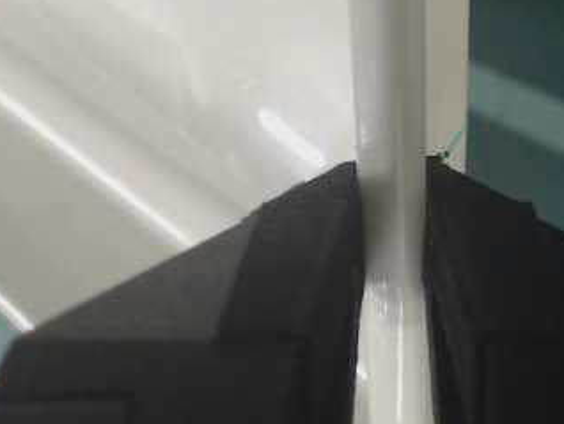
[INFO] depth reading for the spot at pixel <541, 61> (millimetres): 245
[INFO] the spot at pixel <550, 188> depth estimate (millimetres): 258
[INFO] the spot at pixel <476, 105> / the spot at pixel <557, 38> distance (millimetres): 31
[INFO] distance from camera to the spot at pixel <557, 38> (millimetres): 239
